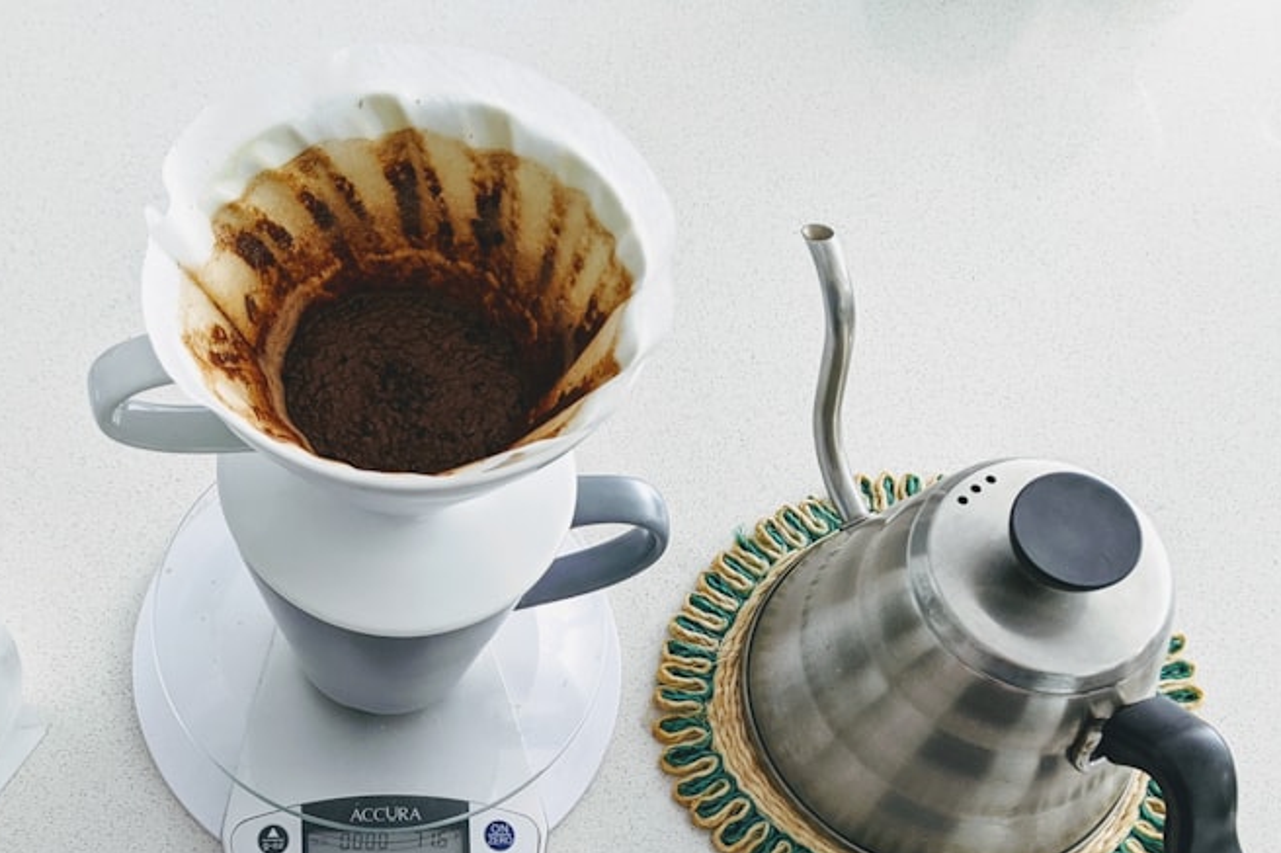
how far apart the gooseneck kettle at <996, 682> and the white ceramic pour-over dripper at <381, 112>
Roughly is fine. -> Roughly 9 inches.
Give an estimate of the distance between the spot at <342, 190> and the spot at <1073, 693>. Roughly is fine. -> Roughly 10 inches.
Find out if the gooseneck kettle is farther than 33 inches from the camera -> Nope.
